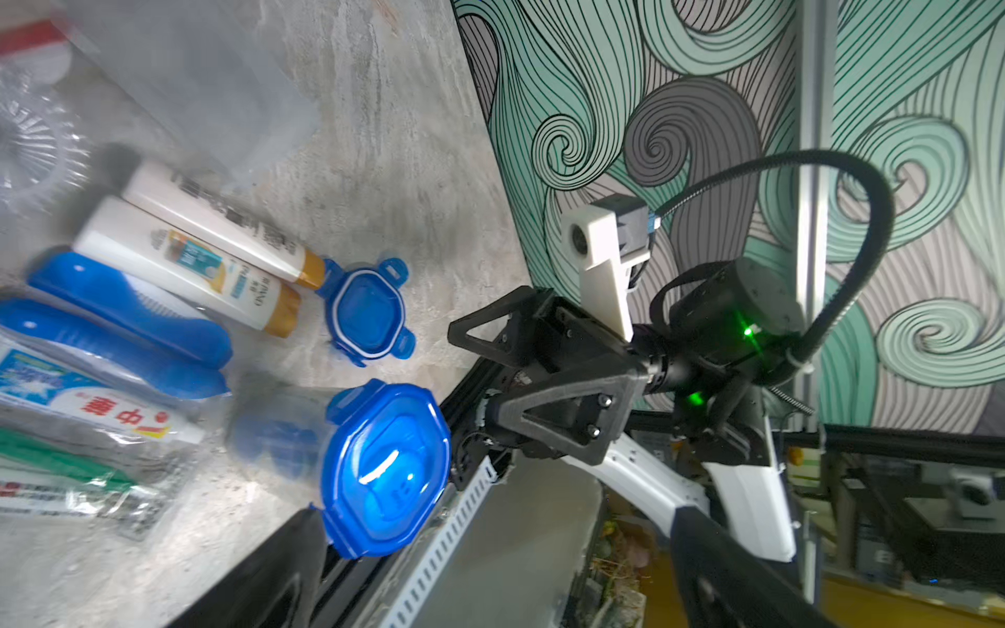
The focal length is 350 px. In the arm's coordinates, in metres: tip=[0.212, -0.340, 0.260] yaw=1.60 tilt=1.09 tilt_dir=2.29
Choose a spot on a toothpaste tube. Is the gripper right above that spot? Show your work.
Toothpaste tube: pixel (78, 402)
Going straight down, the gripper lands at: (187, 432)
Error right in the image ≈ -0.049 m
Error up in the image ≈ 0.021 m
Image right, in the arm's axes = (cos(yaw), sin(yaw)) = (cos(1.60), sin(1.60)) = (-0.029, 1.000)
Image up, in the arm's axes = (-sin(yaw), cos(yaw)) = (-1.000, -0.029)
Move = error right · image right + error up · image up = -0.049 · (-0.029, 1.000) + 0.021 · (-1.000, -0.029) = (-0.020, -0.050) m
New position = tip + move = (0.212, -0.340) + (-0.020, -0.050) = (0.192, -0.390) m
Distance to move = √((-0.020)² + (-0.050)²) = 0.054 m
Lined up (within 0.02 m)? 0.054 ≥ 0.02, so no
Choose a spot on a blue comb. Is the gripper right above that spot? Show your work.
Blue comb: pixel (113, 295)
Going straight down, the gripper lands at: (187, 432)
Error right in the image ≈ -0.042 m
Error up in the image ≈ 0.080 m
Image right, in the arm's axes = (cos(yaw), sin(yaw)) = (cos(1.60), sin(1.60)) = (-0.029, 1.000)
Image up, in the arm's axes = (-sin(yaw), cos(yaw)) = (-1.000, -0.029)
Move = error right · image right + error up · image up = -0.042 · (-0.029, 1.000) + 0.080 · (-1.000, -0.029) = (-0.079, -0.044) m
New position = tip + move = (0.212, -0.340) + (-0.079, -0.044) = (0.133, -0.384) m
Distance to move = √((-0.079)² + (-0.044)²) = 0.090 m
Lined up (within 0.02 m)? 0.090 ≥ 0.02, so no
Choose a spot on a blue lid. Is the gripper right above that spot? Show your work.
Blue lid: pixel (364, 304)
Going straight down, the gripper lands at: (187, 432)
Error right in the image ≈ 0.128 m
Error up in the image ≈ 0.099 m
Image right, in the arm's axes = (cos(yaw), sin(yaw)) = (cos(1.60), sin(1.60)) = (-0.029, 1.000)
Image up, in the arm's axes = (-sin(yaw), cos(yaw)) = (-1.000, -0.029)
Move = error right · image right + error up · image up = 0.128 · (-0.029, 1.000) + 0.099 · (-1.000, -0.029) = (-0.103, 0.125) m
New position = tip + move = (0.212, -0.340) + (-0.103, 0.125) = (0.109, -0.215) m
Distance to move = √((-0.103)² + 0.125²) = 0.162 m
Lined up (within 0.02 m)? 0.162 ≥ 0.02, so no
